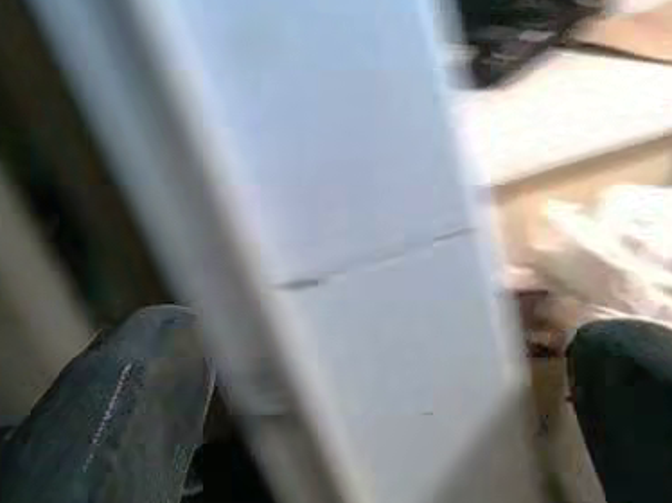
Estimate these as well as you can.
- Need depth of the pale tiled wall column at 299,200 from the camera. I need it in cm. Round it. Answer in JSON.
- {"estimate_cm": 44}
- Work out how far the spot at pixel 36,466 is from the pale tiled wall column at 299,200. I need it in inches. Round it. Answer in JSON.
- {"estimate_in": 15}
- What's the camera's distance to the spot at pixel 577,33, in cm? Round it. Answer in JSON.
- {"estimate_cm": 84}
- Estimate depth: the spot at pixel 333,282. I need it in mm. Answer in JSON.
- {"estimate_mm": 468}
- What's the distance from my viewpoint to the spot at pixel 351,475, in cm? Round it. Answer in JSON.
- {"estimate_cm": 54}
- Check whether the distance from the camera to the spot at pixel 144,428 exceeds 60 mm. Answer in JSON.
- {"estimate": true}
